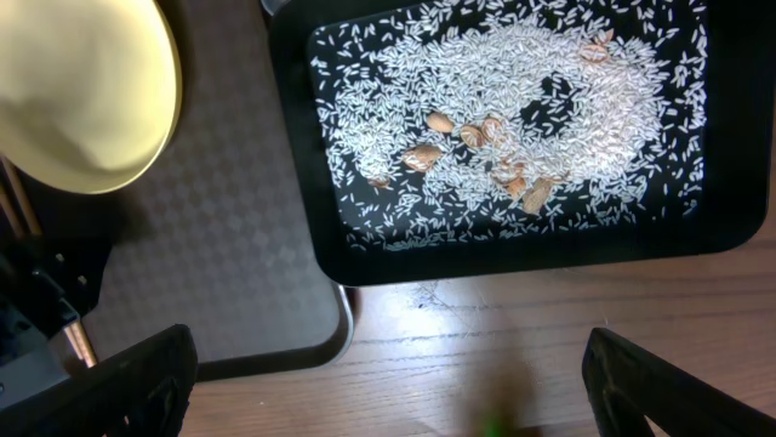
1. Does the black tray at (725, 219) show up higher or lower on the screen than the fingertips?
higher
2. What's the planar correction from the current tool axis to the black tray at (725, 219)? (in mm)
219 mm right; 34 mm down
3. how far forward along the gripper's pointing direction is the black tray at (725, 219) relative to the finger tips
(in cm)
15.7 cm
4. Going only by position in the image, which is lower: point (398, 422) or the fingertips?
point (398, 422)
